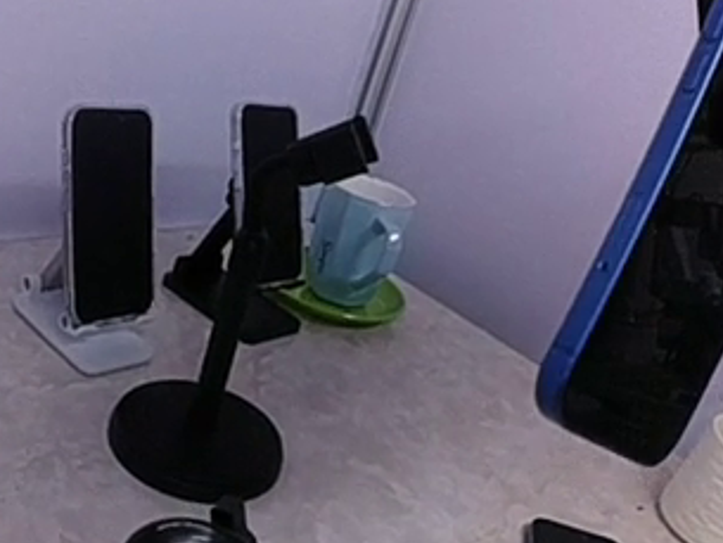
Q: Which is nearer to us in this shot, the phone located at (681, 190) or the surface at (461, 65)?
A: The phone located at (681, 190) is closest.
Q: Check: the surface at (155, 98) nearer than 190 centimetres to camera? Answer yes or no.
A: Yes
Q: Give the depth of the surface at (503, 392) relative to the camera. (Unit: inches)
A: 29.3 inches.
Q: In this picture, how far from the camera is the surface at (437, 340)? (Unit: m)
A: That's 0.804 metres.
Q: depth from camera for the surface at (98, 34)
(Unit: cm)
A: Roughly 70.8 centimetres.
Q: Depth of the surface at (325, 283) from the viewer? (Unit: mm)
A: Maybe 771 millimetres.
